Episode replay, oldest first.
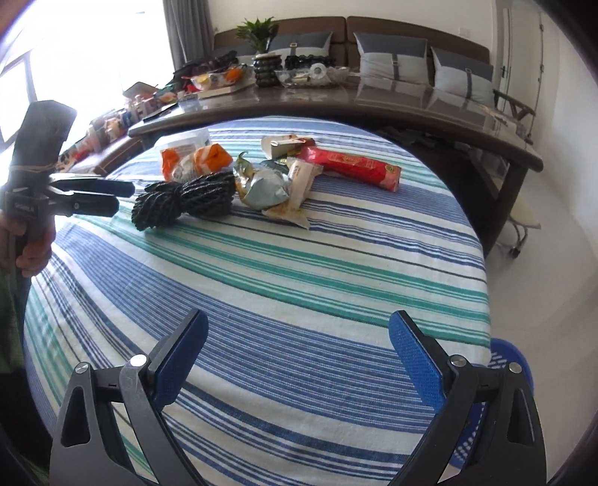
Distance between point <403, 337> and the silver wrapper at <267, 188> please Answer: 151 mm.
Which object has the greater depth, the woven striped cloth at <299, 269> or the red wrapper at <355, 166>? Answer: The red wrapper.
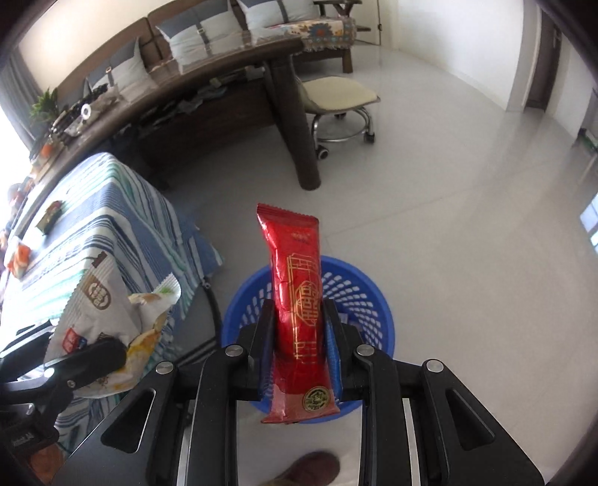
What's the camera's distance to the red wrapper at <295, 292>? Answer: 106 mm.
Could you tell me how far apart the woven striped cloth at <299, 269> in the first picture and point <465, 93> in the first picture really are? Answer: 1970 mm.
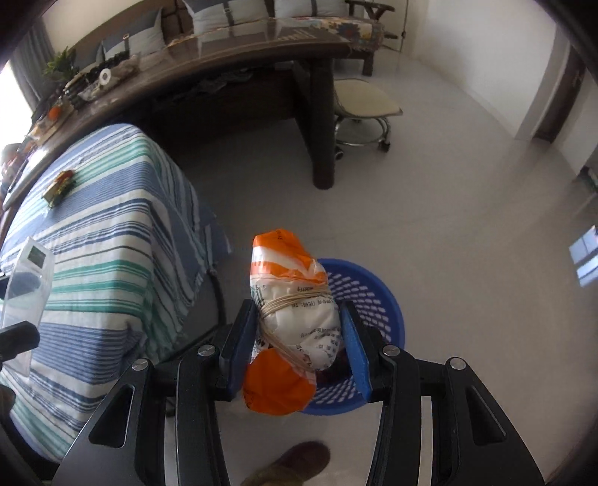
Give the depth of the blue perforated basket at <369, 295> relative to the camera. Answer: 392 mm.
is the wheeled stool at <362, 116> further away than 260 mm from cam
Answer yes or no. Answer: Yes.
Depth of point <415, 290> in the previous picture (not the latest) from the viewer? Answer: 533 mm.
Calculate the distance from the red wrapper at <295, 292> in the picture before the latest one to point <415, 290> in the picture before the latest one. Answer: 534 mm.
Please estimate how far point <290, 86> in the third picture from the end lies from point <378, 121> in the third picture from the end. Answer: 358 mm.
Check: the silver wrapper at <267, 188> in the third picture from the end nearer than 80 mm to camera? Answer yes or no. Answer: No.
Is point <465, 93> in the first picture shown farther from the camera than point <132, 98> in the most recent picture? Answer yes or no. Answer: Yes.
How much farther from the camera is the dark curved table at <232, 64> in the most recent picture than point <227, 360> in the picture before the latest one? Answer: 271 mm.
